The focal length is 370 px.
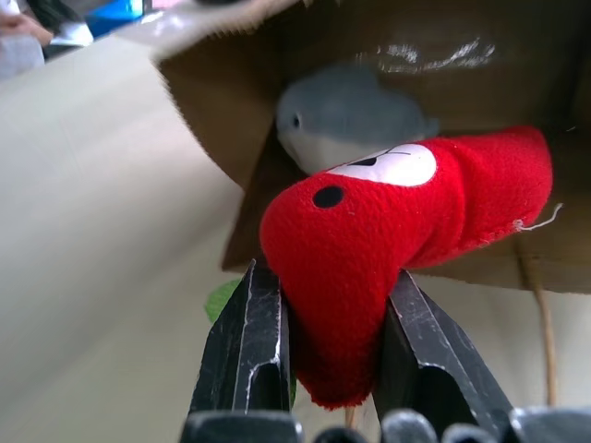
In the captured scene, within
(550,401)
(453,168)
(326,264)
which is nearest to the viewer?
(326,264)

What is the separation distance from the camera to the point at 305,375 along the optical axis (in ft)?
0.23

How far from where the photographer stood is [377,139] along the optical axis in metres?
0.19

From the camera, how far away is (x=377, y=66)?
19.8 centimetres

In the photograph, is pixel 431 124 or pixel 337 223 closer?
pixel 337 223

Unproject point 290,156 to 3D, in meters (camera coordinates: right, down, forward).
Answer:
(0.000, -0.039, 0.209)

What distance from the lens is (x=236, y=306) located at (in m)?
0.07

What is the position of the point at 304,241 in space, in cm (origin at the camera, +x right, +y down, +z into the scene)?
(0.2, 0.3, 6.7)

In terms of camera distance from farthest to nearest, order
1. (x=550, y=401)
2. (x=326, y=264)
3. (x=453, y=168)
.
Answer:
(x=550, y=401), (x=453, y=168), (x=326, y=264)

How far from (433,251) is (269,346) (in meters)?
0.05

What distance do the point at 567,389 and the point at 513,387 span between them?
18 mm

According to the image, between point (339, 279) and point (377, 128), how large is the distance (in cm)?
14.3

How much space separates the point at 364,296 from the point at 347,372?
16 millimetres

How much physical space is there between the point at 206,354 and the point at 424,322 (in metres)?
0.04

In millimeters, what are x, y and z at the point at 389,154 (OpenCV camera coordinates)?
(25, -18, 93)

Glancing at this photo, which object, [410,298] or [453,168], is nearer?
[410,298]

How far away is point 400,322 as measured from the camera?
6.3 cm

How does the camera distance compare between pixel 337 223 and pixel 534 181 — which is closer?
pixel 337 223

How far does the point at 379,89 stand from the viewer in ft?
0.64

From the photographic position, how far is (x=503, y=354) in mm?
141

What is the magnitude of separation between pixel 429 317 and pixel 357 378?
1.8 cm

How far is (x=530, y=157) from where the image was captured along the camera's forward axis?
4.31 inches

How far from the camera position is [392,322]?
0.210ft
